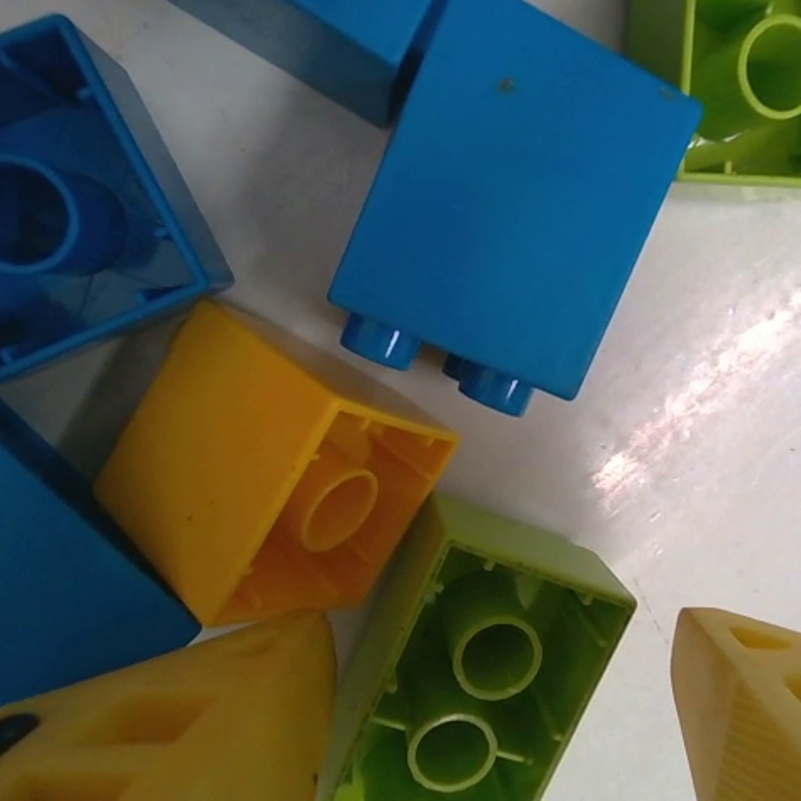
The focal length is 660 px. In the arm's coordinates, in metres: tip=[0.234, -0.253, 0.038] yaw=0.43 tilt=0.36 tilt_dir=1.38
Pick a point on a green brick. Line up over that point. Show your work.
Green brick: at (474, 661)
Going straight down, the gripper lands at: (499, 637)
Offset right in the image ≈ -0.003 m
Offset up in the image ≈ -0.005 m
Image right, in the arm's axes = (cos(yaw), sin(yaw)) = (cos(0.43), sin(0.43)) = (0.909, 0.417)
Image up, in the arm's axes = (-sin(yaw), cos(yaw)) = (-0.417, 0.909)
Move = offset right × image right + offset up × image up = -0.003 × (0.909, 0.417) + (-0.005) × (-0.417, 0.909) = (-0.001, -0.006) m
Goal = tip + move = (0.234, -0.253) + (-0.001, -0.006) = (0.233, -0.259) m
Distance to move = √((-0.001)² + (-0.006)²) = 0.006 m
Lined up before moving (within 0.02 m)? 0.006 < 0.02, so yes
